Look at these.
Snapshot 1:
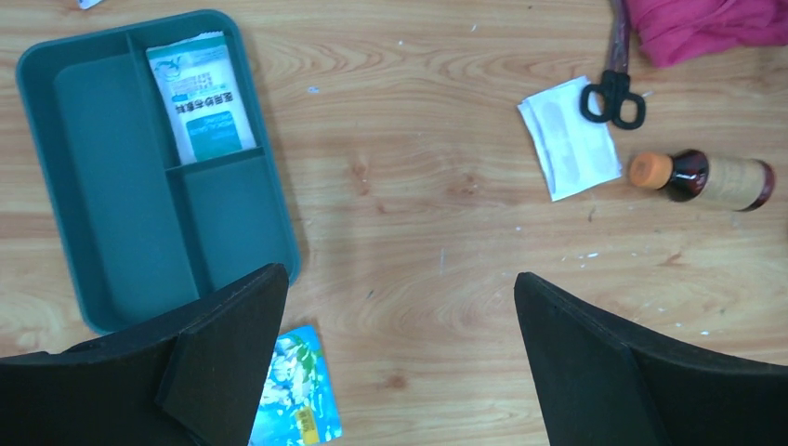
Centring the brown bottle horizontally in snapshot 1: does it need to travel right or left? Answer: left
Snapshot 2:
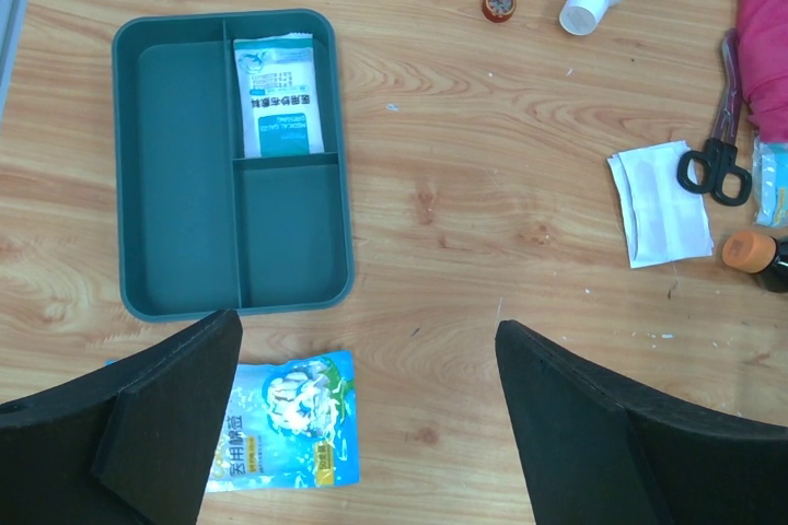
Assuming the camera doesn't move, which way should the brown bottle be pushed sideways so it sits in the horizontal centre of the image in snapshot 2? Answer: left
